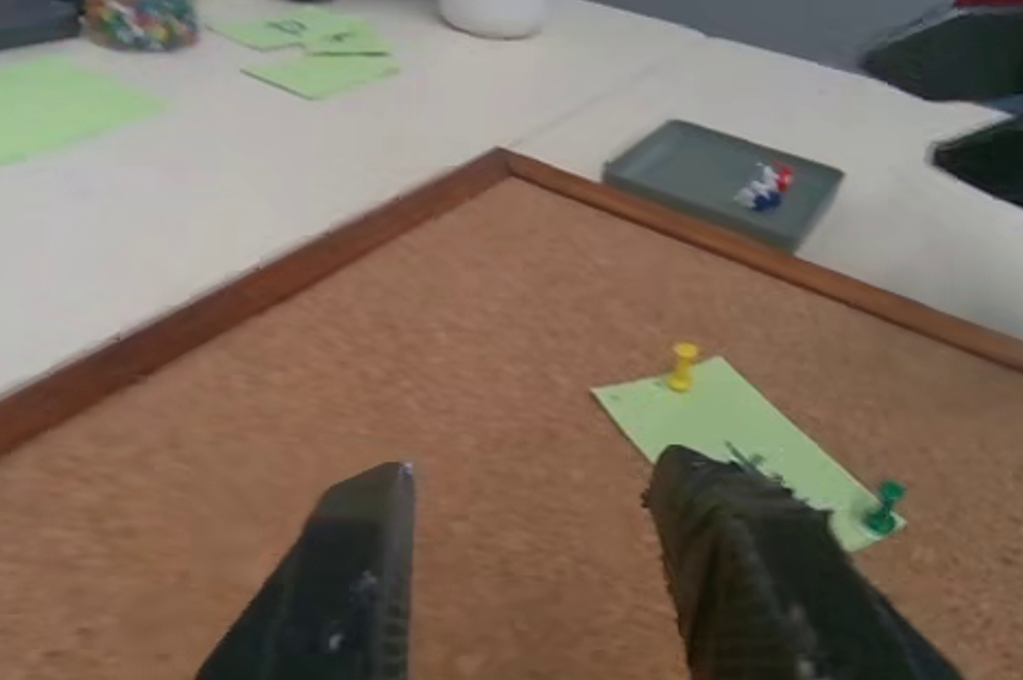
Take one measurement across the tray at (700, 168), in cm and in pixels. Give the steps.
Actual size ~ 9.2 cm
Endpoints: (635, 144), (821, 214)
Apparent size = sqrt((821 - 635)**2 + (214 - 144)**2) = 199 px
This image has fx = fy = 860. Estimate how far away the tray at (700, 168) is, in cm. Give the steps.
Distance from the camera = focal length * actual size / apparent size = 860 * 9.2 / 199 = 39.8 cm
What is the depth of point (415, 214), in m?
0.317
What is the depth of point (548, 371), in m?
0.251
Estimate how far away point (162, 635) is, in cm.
16.8
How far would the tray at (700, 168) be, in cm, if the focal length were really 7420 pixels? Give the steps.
Distance from the camera = focal length * actual size / apparent size = 7420 * 9.2 / 199 = 343.0 cm
